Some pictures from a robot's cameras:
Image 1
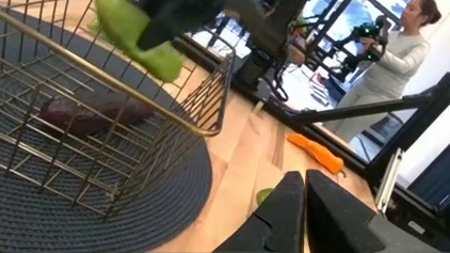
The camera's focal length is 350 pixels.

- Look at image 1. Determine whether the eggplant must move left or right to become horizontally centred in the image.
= right
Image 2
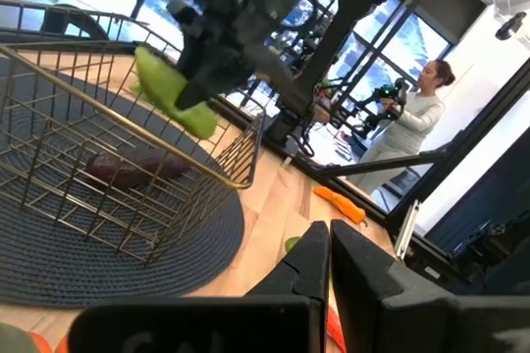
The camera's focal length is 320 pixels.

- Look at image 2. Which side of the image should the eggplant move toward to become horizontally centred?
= right
